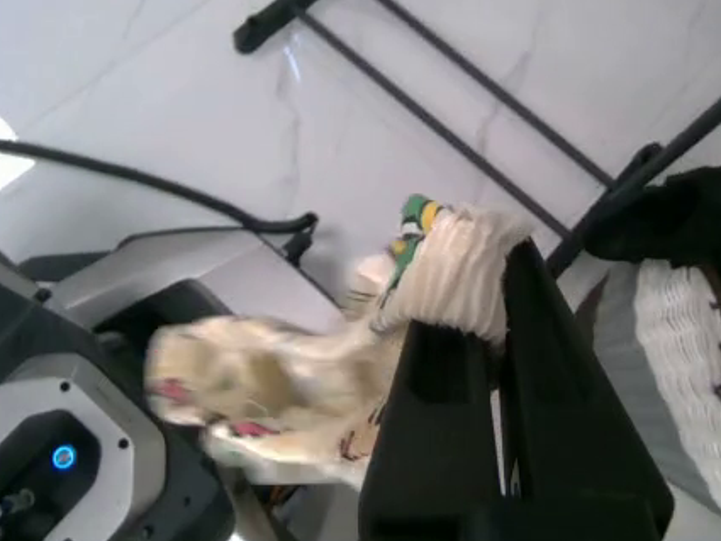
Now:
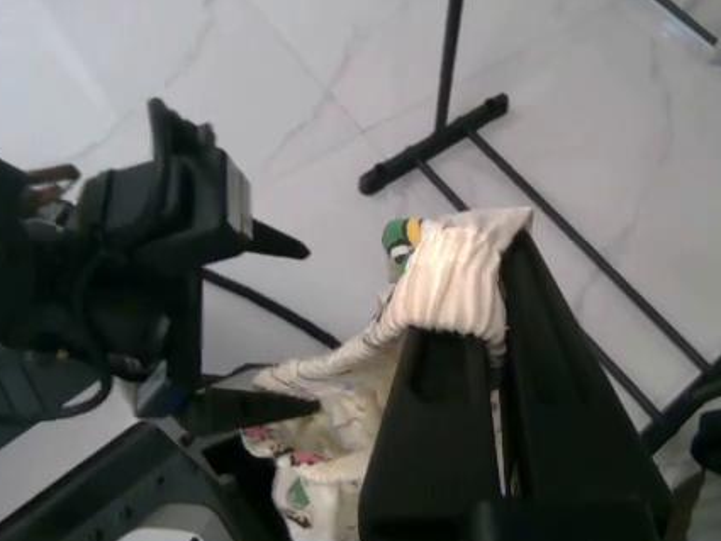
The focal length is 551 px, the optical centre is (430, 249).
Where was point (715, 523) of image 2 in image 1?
[613, 310]
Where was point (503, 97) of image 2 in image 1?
out of view
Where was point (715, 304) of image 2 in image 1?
[615, 121]
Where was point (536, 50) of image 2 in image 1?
out of view
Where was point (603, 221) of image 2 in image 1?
[499, 51]
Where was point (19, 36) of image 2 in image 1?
out of view
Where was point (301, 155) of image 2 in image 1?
[164, 18]
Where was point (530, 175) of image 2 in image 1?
[419, 12]
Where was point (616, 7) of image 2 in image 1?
out of view
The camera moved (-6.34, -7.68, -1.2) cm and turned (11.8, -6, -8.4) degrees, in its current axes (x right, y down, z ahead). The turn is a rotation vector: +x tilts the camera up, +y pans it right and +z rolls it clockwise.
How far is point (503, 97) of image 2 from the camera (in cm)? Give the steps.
In image 1: out of view, so can't triangulate
Estimated depth ~ 124.1 cm
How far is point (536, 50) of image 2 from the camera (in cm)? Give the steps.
In image 1: out of view, so can't triangulate
Estimated depth ~ 137.4 cm
